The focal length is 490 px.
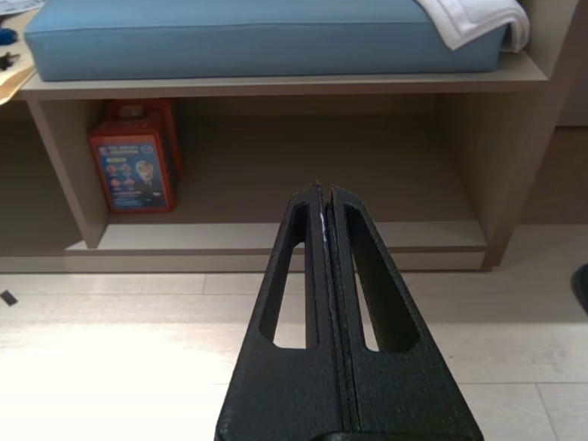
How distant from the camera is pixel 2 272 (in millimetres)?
1012

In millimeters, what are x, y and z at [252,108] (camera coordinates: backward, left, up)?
(-1302, 111, 298)

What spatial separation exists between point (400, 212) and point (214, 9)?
1.828 feet

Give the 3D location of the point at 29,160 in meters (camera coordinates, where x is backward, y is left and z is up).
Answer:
(-1.180, 0.648, 0.147)

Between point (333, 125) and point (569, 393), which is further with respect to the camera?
point (333, 125)

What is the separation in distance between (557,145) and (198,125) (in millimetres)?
958

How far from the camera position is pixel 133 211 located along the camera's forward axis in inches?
40.93

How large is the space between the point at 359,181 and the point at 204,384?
0.553m

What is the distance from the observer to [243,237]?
99.4 centimetres

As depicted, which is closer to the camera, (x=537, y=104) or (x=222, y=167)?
(x=537, y=104)

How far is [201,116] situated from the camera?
131.6cm

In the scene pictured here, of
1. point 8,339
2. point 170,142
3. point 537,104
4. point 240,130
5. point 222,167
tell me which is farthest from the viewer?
point 240,130

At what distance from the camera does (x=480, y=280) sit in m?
1.002

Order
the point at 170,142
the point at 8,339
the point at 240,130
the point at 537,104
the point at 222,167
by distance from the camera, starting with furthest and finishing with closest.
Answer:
the point at 240,130
the point at 222,167
the point at 170,142
the point at 8,339
the point at 537,104

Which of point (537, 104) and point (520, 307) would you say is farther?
point (520, 307)

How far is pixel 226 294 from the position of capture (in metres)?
0.984

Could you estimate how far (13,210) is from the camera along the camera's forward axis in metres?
1.057

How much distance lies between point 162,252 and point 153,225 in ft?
0.244

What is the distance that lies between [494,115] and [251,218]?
1.702 feet

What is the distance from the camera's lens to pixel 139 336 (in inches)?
35.81

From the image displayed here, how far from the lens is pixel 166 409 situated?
31.62 inches

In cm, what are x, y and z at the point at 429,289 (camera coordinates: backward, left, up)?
(-98.7, -27.1, -13.7)

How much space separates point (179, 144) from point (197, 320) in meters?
0.495
